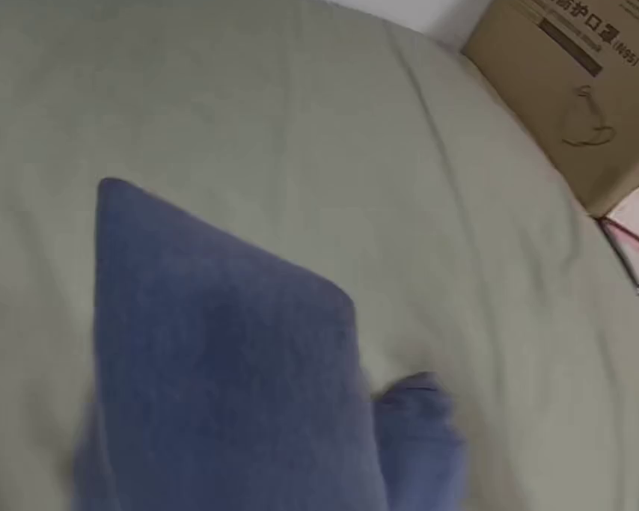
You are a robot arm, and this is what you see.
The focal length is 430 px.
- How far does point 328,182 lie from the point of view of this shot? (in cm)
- Approx. 49.7 cm.
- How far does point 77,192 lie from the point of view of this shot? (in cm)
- Approx. 35.4 cm.
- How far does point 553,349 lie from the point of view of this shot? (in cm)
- Approx. 49.9 cm.
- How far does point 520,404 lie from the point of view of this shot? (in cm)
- Approx. 41.7 cm.
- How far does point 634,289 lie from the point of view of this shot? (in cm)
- Approx. 77.1 cm.
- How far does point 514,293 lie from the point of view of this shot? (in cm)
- Approx. 52.6 cm.
